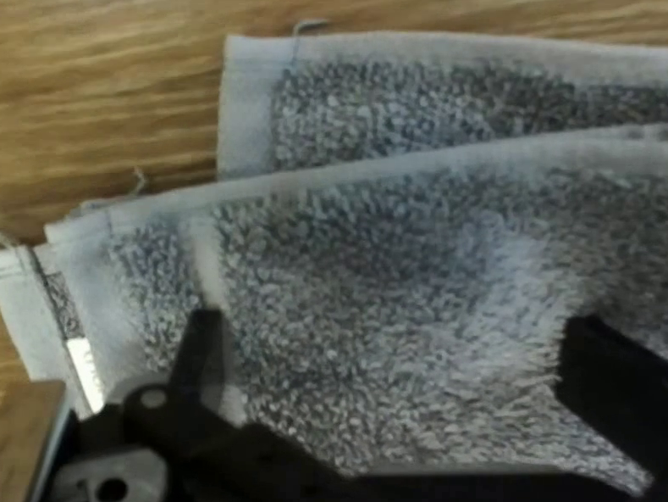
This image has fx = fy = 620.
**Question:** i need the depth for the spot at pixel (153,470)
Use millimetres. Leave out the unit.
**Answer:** 99

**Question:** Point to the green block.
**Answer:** no green block in this image

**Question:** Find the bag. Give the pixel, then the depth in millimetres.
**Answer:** not in the image

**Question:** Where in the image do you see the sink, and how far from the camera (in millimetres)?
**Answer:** not in frame

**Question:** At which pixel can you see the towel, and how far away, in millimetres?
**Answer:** (379,244), 153 mm

